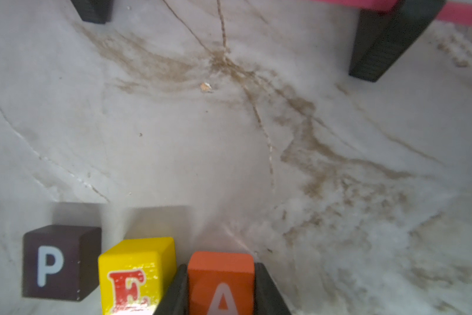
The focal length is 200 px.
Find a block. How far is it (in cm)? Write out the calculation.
Pixel: (220, 272)
Opposite edges: (189, 294), (253, 296)
Size in pixels = √((253 - 189)² + (296 - 294)²) = 64 px
Physical size ≈ 2.6 cm
Depth = focal length · physical size / size in pixels = 200 · 2.6 / 64 = 8.1 cm
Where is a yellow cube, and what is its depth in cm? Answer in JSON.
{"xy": [138, 265], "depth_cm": 8.5}
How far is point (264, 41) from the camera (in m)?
0.10
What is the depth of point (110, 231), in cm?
10.7
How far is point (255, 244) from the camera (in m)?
0.10
